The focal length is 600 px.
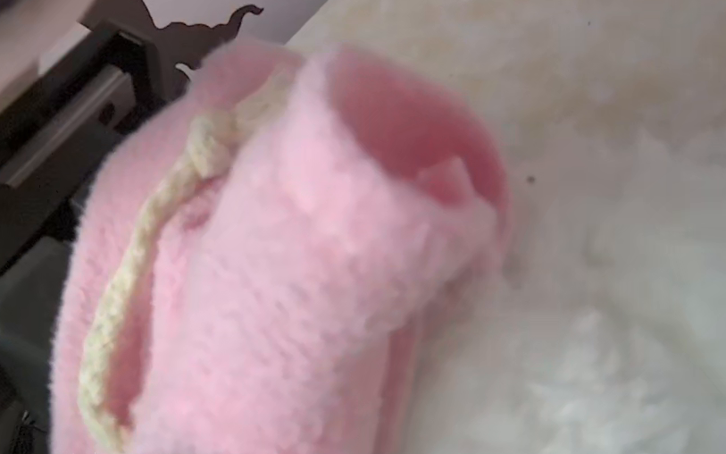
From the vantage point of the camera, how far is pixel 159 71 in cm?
14.3

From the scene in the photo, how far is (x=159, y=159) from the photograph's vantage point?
0.095m

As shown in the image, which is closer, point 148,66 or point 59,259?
point 59,259

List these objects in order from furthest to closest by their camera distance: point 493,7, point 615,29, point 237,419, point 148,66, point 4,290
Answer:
point 493,7
point 615,29
point 148,66
point 4,290
point 237,419

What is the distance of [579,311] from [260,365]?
4.2cm

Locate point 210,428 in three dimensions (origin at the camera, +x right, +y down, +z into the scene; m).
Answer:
(-0.020, 0.024, 0.073)

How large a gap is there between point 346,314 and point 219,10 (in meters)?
0.627

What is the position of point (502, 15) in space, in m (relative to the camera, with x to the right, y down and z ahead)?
(0.094, -0.141, 0.489)

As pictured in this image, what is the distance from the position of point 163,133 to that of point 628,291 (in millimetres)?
71

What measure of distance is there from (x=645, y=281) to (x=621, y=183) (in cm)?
1.4

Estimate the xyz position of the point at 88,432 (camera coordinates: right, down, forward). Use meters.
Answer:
(-0.043, 0.030, 0.085)

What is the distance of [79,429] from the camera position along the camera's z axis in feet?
0.281

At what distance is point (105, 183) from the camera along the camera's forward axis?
95 mm

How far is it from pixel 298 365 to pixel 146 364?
0.034 meters

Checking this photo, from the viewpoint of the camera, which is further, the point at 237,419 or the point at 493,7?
the point at 493,7

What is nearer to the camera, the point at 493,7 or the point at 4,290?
the point at 4,290

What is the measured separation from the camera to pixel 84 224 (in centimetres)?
9.3

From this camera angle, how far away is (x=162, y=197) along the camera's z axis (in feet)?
0.300

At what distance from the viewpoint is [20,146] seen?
119mm

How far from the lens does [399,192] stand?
2.47 inches

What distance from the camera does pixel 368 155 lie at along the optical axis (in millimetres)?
64

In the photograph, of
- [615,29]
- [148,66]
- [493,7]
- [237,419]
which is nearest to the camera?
[237,419]

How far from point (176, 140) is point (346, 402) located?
50 mm
